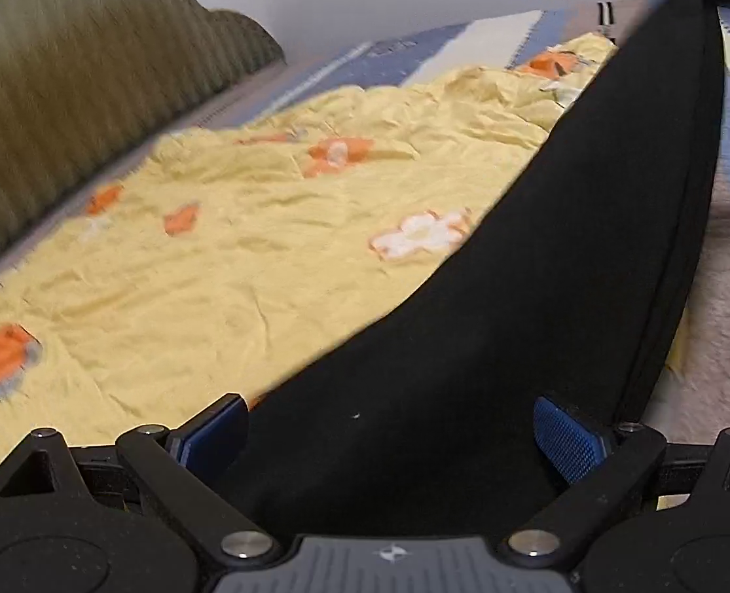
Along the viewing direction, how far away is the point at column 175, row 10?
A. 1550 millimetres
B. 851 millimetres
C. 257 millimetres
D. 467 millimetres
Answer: A
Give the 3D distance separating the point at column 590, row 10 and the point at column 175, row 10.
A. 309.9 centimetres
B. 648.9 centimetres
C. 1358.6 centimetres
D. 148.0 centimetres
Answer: D
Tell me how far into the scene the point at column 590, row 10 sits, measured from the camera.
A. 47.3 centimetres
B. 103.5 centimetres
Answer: B
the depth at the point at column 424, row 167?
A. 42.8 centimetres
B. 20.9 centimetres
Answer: A
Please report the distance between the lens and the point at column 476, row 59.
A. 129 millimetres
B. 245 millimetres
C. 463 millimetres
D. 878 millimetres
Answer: D
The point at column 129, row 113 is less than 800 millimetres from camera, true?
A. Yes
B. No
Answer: B
